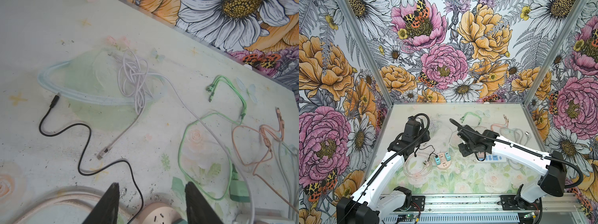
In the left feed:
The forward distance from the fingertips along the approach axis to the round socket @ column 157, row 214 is 78 mm.
